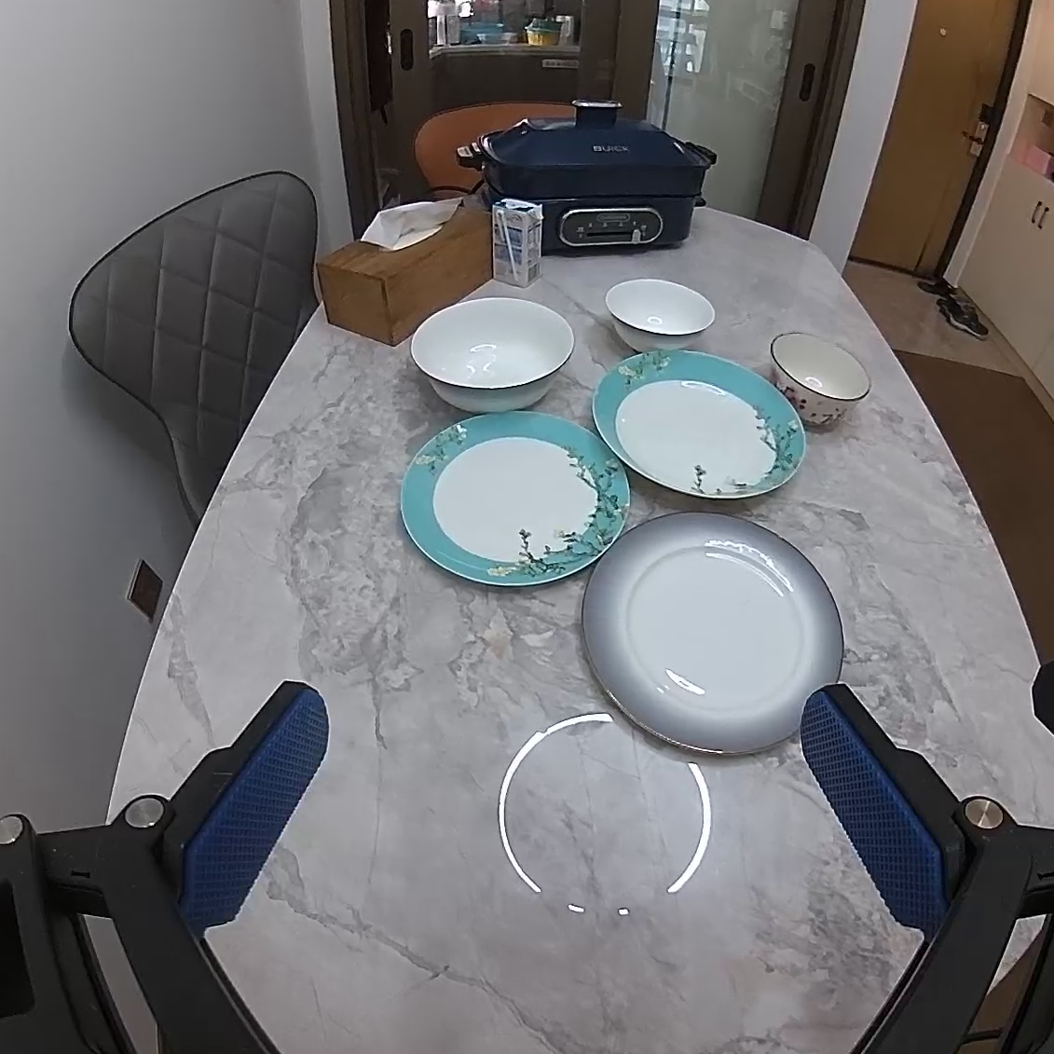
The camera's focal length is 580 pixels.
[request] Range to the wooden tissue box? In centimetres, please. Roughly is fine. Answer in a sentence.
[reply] In this image, the depth of the wooden tissue box is roughly 57 cm.
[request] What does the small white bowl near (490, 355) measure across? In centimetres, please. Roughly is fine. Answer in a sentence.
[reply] Width-wise, the small white bowl near (490, 355) comes in at 16 cm.
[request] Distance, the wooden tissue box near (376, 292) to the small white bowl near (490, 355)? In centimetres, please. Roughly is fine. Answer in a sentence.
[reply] The 3D distance between the wooden tissue box near (376, 292) and the small white bowl near (490, 355) comes to 15 cm.
